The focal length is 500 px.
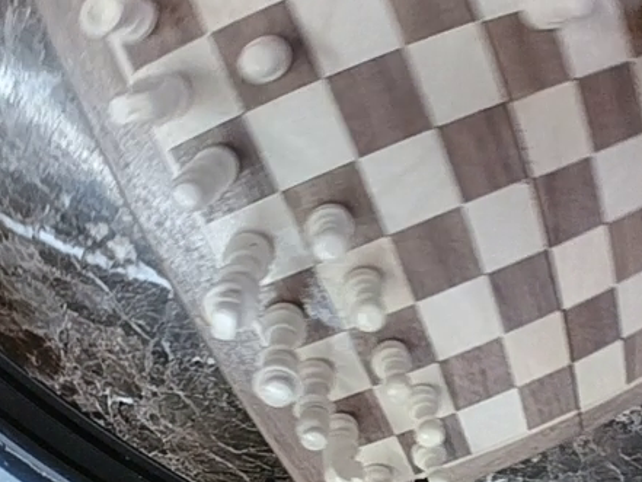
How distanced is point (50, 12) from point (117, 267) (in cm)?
11.2

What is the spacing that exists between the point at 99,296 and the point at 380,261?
130 mm

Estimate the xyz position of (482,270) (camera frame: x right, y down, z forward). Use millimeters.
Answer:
(63, 11, 188)

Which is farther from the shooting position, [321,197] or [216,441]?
[216,441]

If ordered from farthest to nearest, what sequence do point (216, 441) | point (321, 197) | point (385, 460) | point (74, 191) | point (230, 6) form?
point (216, 441), point (385, 460), point (74, 191), point (321, 197), point (230, 6)

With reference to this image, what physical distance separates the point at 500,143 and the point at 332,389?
0.395 feet

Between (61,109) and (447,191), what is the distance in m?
0.160

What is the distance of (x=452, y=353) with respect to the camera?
0.200m

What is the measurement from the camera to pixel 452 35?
158mm

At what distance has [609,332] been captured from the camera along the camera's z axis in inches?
7.87

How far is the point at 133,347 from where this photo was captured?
0.225 metres

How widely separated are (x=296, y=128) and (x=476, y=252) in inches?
3.24

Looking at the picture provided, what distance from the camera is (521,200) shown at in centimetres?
17.8

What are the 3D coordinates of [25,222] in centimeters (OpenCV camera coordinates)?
(-13.6, -1.0, 20.3)

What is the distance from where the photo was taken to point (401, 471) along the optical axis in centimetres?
22.3

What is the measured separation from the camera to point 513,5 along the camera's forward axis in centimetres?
15.4

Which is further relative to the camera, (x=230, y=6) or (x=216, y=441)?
(x=216, y=441)

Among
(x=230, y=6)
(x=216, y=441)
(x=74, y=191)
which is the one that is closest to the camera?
(x=230, y=6)

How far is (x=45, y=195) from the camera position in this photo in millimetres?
199

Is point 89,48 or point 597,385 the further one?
point 597,385

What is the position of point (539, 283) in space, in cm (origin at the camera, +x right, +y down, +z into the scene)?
(8.9, 1.7, 19.0)

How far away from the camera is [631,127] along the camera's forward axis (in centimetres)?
16.9

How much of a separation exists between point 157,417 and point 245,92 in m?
0.170
